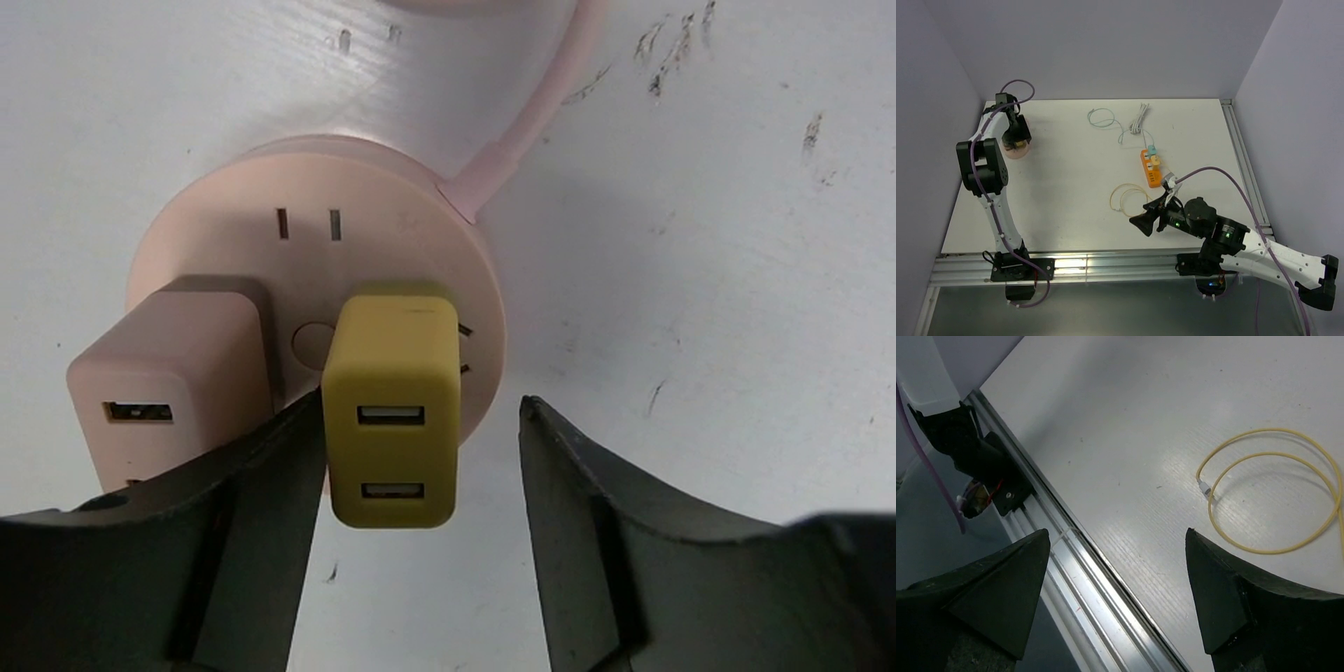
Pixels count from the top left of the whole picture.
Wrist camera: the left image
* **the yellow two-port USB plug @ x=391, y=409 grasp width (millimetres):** 27
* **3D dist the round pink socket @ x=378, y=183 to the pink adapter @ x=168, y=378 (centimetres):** 6.2
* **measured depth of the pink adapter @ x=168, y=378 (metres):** 0.105
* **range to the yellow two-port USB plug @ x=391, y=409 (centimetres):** 11.2
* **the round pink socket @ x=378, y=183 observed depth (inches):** 5.0
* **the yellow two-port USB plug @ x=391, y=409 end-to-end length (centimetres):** 5.6
